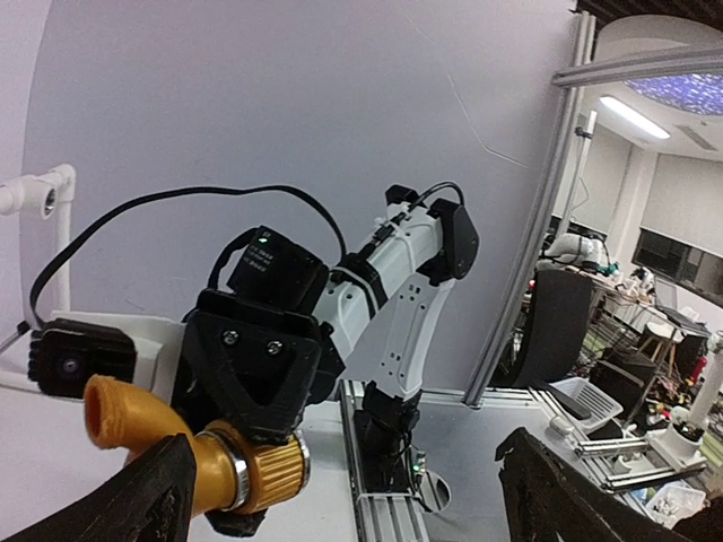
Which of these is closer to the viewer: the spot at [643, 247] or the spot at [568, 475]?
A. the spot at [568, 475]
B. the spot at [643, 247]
A
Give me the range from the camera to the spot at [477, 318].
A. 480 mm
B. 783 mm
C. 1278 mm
B
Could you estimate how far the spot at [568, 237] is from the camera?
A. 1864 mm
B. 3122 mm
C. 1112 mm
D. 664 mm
A
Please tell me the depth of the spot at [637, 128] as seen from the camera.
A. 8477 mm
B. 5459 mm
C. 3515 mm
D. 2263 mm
C
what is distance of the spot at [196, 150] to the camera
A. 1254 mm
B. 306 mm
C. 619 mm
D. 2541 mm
C
